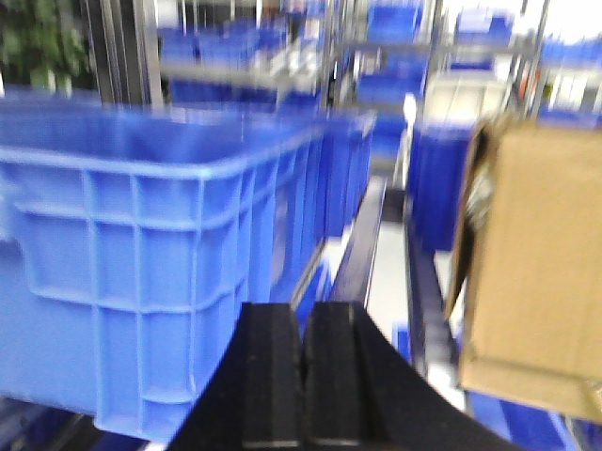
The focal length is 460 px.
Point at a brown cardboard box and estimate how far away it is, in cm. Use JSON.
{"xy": [535, 262], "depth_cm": 29.6}
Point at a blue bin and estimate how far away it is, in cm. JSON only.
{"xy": [142, 243], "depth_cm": 23.1}
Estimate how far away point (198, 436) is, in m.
0.07
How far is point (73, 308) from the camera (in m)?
0.26
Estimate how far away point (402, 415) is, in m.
0.07
